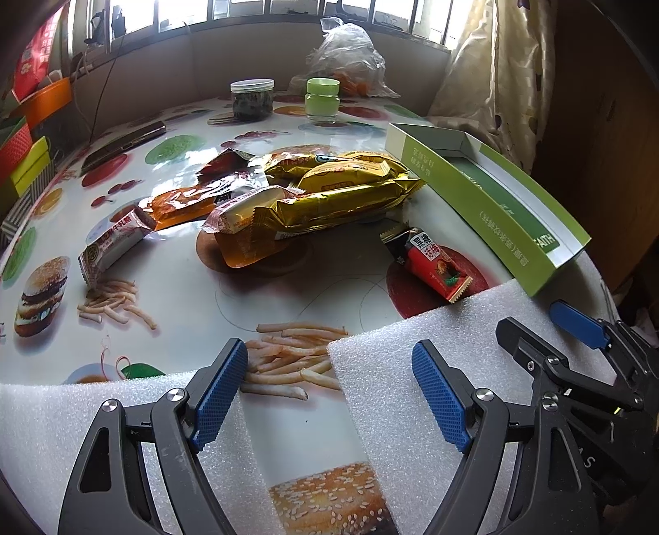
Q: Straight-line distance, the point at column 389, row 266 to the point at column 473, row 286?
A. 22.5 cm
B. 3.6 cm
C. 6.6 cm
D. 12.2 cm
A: C
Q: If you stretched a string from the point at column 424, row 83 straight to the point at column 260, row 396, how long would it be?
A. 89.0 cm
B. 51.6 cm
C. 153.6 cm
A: A
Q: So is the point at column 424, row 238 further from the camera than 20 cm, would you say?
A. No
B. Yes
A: A
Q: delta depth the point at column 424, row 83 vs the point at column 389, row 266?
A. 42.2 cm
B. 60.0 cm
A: A
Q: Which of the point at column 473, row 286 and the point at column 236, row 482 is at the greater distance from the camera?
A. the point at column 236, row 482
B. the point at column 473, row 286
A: B
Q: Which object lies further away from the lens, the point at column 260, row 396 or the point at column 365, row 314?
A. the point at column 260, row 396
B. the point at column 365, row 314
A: B
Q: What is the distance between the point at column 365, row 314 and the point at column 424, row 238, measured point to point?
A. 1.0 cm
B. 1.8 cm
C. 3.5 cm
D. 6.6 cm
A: D
